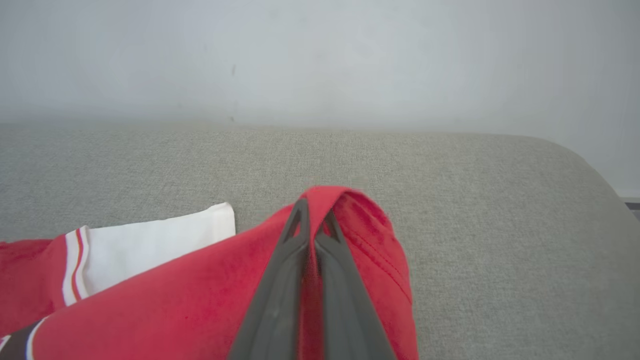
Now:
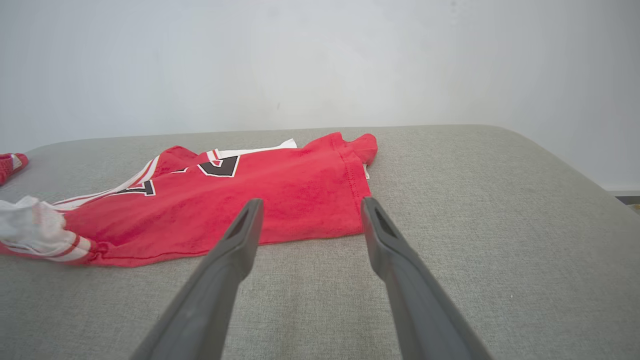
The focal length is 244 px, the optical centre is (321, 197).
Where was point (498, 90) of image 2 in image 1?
[567, 72]
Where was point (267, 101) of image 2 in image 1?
[214, 68]
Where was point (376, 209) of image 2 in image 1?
moved
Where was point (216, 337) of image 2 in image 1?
on the gripper
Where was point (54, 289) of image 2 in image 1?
out of view
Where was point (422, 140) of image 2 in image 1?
[454, 197]
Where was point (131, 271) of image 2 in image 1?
out of view
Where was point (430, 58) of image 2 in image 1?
[480, 13]
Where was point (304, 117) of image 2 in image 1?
[274, 94]
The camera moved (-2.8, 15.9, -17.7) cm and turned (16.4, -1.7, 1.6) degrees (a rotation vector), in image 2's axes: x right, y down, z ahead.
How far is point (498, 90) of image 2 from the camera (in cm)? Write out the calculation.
In image 1: (567, 72)
Lens distortion: too large to triangulate
Estimated depth ≈ 57.5 cm
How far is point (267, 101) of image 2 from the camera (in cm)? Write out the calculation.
In image 1: (214, 68)
Lens distortion: small
Corrected for the turn = (214, 68) rotated by (-16.4, 1.7, -1.6) degrees = (230, 151)
Shift in y = 151 - 101 = 50 px
Pixels from centre = 151 - 197 = -46 px
Depth = (focal length × move down - pixels from centre × move ahead) / shift = (244 × 15.9 - (-46) × (-17.7)) / 50 = (3879.6 - 814.2) / 50 = 3065.4 / 50 = 61.3 cm
